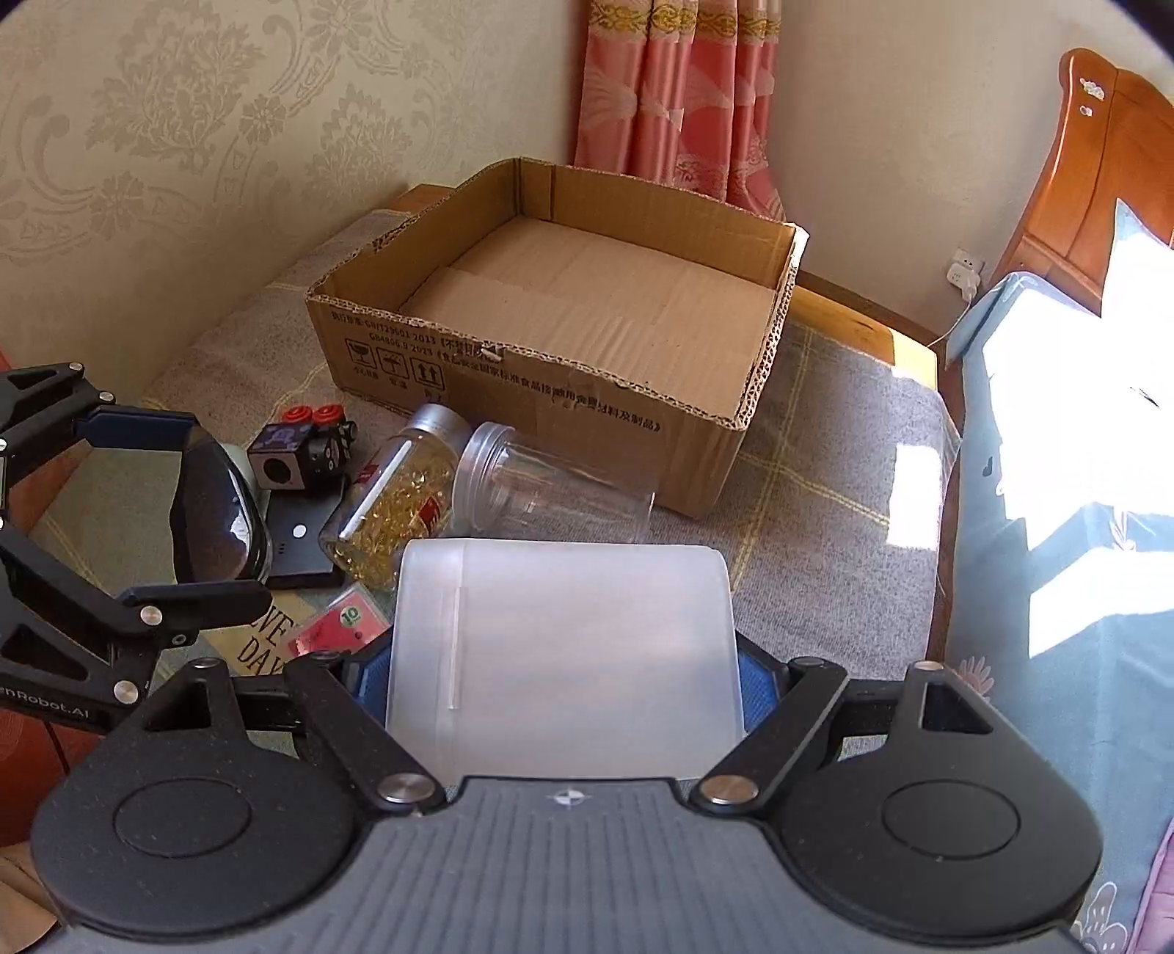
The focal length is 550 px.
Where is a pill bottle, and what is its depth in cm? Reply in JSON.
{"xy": [389, 507], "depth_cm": 25.0}
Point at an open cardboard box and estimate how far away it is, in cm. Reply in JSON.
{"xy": [558, 323], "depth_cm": 34.8}
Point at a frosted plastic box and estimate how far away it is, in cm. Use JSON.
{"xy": [562, 654], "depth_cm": 10.5}
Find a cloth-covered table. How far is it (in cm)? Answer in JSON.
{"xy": [822, 514], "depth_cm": 29.8}
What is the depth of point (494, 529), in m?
0.26
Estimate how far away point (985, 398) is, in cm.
83.4
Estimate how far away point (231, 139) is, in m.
0.30
